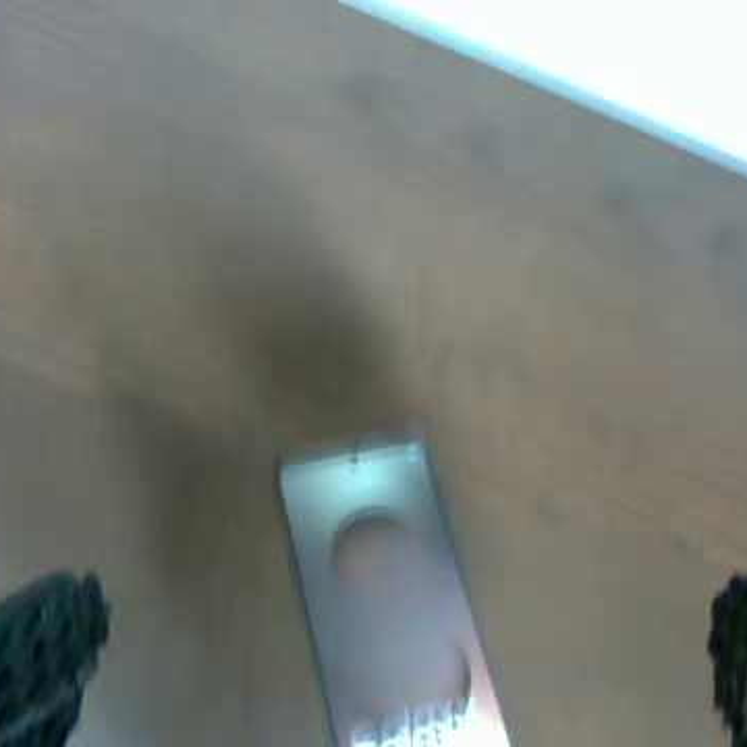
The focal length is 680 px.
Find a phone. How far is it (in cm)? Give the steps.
Pixel: (397, 650)
Edges: (308, 621), (464, 585)
Size in pixels = √((464 - 308)² + (621 - 585)²) = 160 px
Actual size ≈ 7.3 cm
Distance from the camera = focal length · actual size / size in pixels = 680 · 7.3 / 160 = 31.0 cm
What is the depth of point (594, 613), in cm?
34.3
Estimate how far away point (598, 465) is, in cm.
38.2
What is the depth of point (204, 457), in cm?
31.2
